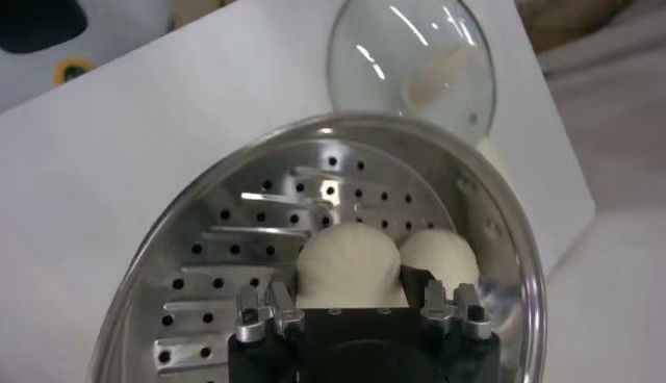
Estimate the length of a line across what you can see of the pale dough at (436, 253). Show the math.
Real span ≈ 6.4 cm
Endpoints: (412, 235), (476, 284)
Span in the image = √((476 - 412)² + (284 - 235)²) = 81 px
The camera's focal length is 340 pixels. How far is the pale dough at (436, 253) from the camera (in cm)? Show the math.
Distance from the camera = focal length × real span / span in the image = 340 × 6.4 / 81 = 26.9 cm
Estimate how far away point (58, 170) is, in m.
0.314
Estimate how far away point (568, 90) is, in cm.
117.7
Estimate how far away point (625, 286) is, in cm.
51.9
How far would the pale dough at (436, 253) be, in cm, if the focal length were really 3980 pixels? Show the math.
Distance from the camera = focal length × real span / span in the image = 3980 × 6.4 / 81 = 314.5 cm
